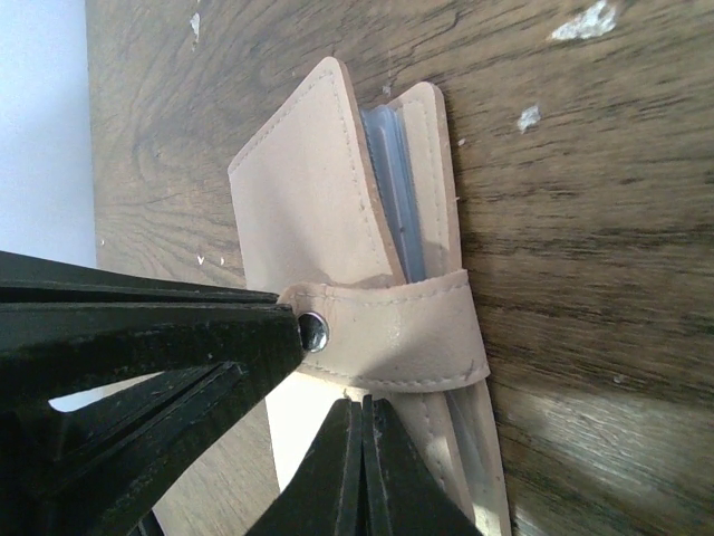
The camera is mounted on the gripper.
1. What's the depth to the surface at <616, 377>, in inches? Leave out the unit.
2.8
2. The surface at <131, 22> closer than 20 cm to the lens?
Nope.
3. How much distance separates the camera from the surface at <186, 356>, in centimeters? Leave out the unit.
8.3
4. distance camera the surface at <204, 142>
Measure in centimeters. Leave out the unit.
20.8
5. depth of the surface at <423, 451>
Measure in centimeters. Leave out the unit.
8.7
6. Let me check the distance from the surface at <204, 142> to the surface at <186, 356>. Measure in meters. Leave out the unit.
0.153
